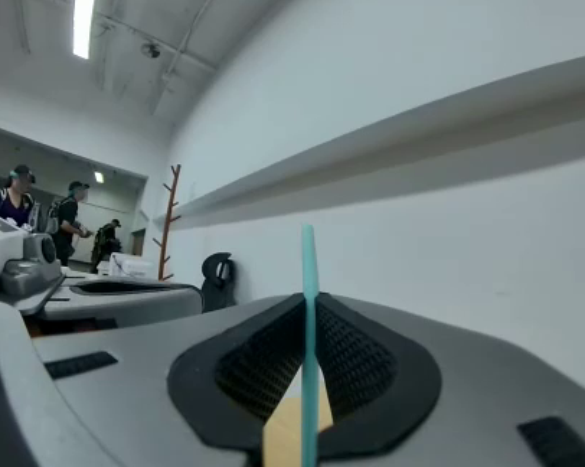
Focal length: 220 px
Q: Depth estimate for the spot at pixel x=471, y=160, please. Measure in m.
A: Depth: 0.418 meters.
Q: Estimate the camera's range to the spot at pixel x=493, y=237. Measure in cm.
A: Depth: 38.4 centimeters.
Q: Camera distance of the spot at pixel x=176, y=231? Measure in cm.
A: Its depth is about 224.8 centimeters.
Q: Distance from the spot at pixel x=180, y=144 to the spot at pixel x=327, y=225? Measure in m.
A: Best guess: 2.323 meters.
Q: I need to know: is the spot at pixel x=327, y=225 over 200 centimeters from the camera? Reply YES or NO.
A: NO.
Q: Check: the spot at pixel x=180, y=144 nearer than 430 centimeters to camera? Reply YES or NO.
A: YES.
